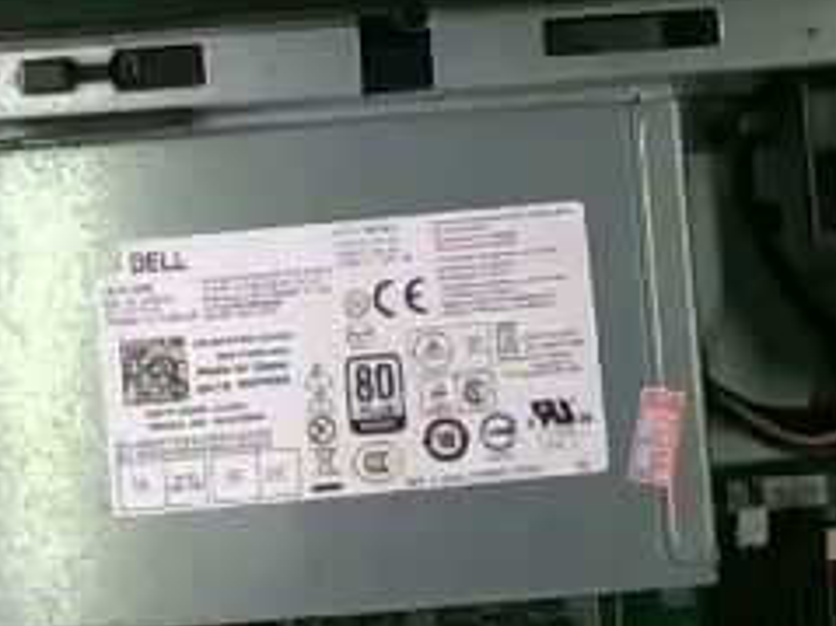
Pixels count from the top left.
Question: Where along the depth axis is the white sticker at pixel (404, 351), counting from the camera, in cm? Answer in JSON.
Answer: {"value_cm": 21.7}

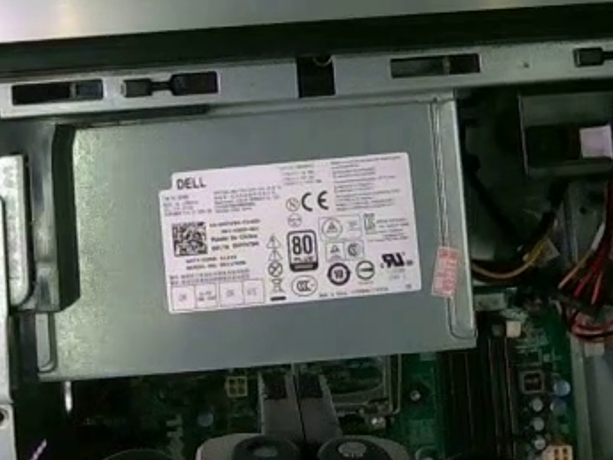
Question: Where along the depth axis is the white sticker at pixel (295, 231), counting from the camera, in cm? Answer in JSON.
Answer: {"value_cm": 21.5}

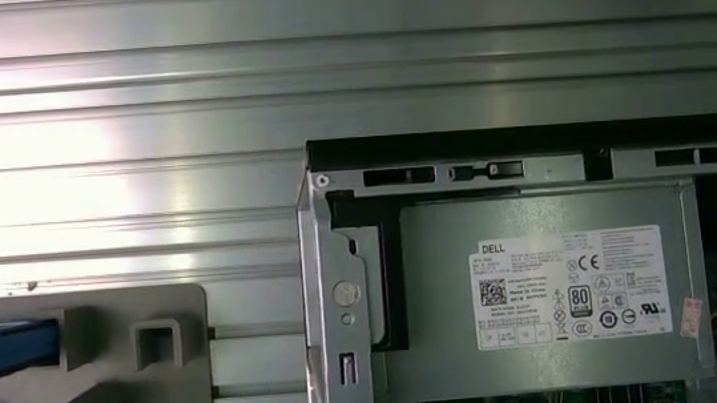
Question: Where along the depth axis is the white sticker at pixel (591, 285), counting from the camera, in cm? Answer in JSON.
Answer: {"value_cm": 20.5}

